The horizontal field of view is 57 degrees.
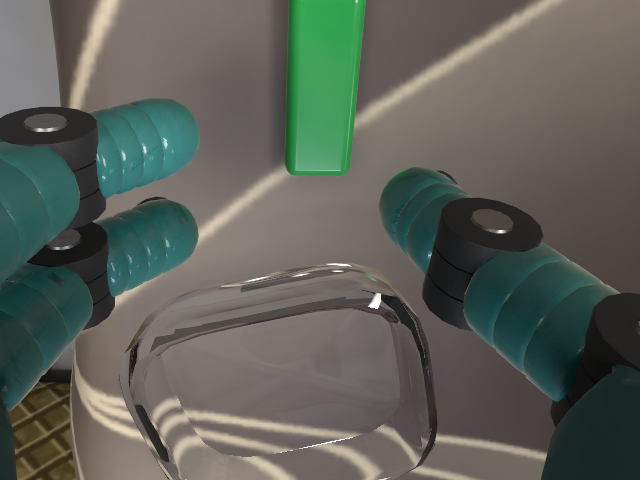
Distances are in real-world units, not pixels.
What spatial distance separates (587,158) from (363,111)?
8.5cm

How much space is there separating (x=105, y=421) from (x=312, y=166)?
0.516 ft

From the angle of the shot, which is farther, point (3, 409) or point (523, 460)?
point (523, 460)

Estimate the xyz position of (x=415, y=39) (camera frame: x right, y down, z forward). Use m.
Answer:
(0.030, -0.062, 0.185)

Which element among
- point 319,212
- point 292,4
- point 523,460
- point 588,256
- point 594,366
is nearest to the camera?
point 594,366

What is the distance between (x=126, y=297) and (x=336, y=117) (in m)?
0.107

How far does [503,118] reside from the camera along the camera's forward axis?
203 mm

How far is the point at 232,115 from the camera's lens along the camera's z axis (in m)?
0.193

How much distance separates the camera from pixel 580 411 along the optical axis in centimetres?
7.5

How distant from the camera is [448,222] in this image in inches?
4.13

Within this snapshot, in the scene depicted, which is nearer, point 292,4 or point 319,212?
point 292,4

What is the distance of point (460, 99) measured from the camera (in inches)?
7.78

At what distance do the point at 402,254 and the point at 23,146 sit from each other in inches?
6.34

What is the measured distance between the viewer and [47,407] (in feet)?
2.407

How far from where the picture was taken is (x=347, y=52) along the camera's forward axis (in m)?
0.174

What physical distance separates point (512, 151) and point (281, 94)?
0.276 feet

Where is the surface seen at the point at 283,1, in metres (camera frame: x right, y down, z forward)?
(-0.011, -0.070, 0.175)

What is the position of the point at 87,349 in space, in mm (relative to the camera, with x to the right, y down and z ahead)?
(-96, 45, 246)

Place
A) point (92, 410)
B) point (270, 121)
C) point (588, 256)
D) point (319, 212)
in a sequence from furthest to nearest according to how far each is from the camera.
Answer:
point (92, 410), point (588, 256), point (319, 212), point (270, 121)

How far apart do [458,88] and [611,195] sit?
7.8cm

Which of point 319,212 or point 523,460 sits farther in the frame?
point 523,460

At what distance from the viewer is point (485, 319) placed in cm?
9.9

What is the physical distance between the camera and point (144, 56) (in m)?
0.177
